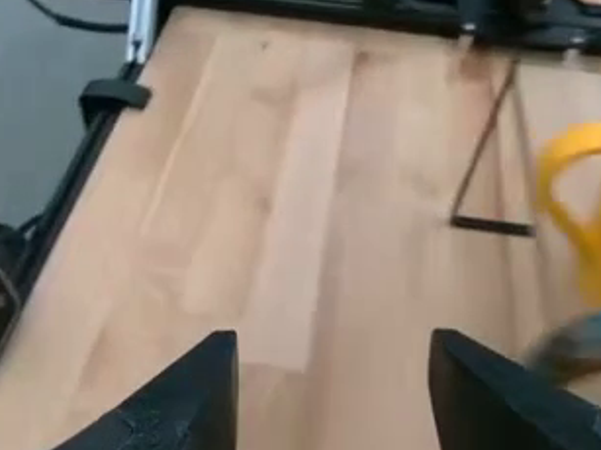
Is the spot at pixel (337,190) more than 110 cm from where the picture was taken?

No.

Using depth, how far is the spot at pixel (263,179) from the spot at pixel (345,32)? I need it in cm. Number only.

23.6

Can you measure the spot at pixel (345,151) to the spot at pixel (0,89)? I need it in cm. Number only.

167.8

Estimate how far from the lens the spot at pixel (0,89) is. I need it in cm. Number only.

189.2

How far off is the spot at pixel (83,265) from whoever took this picture? I need it in cm. Number only.

45.0

depth of the spot at pixel (345,32)
I need it in cm. Number only.

67.1

What's the distance between the spot at pixel (337,190) and the spot at pixel (83,265)? I need it in cm. Number only.

20.5

